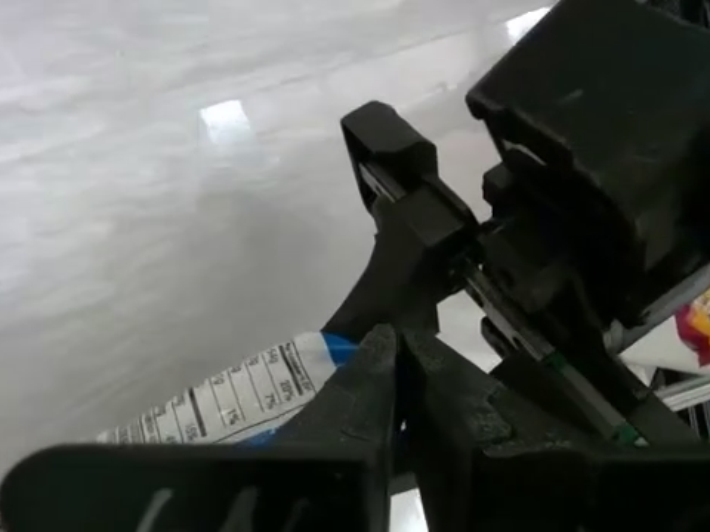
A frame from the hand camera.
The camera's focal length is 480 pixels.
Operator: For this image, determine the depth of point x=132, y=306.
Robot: 18.6 cm
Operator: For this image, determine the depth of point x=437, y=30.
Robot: 32.6 cm
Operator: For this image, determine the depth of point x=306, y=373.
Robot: 11.8 cm
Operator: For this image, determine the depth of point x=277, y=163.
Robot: 23.4 cm
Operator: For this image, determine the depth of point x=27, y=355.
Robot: 16.2 cm
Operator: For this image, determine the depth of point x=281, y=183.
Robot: 23.6 cm
